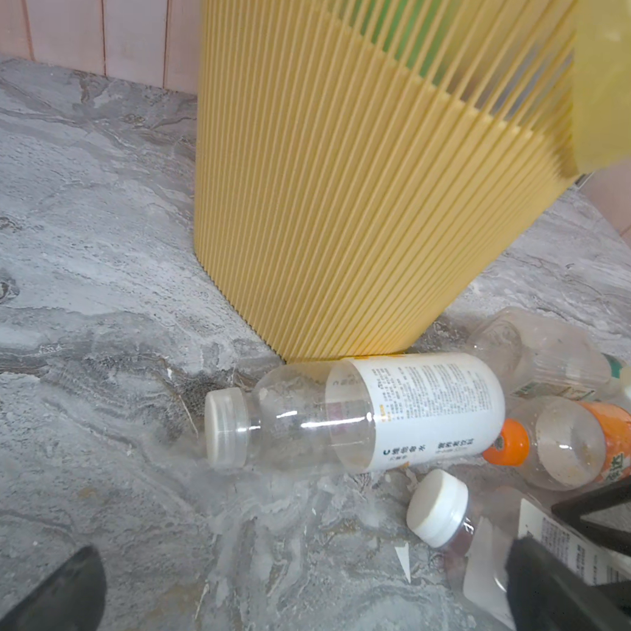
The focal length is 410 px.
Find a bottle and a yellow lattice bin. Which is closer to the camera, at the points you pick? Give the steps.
Bottle: pixel (356, 414), depth ≈ 22.7 cm
Yellow lattice bin: pixel (384, 150), depth ≈ 16.6 cm
Compare the depths: 16.6 < 22.7
Answer: yellow lattice bin
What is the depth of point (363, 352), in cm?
27.0
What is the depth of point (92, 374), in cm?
25.1
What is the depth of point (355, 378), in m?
0.23
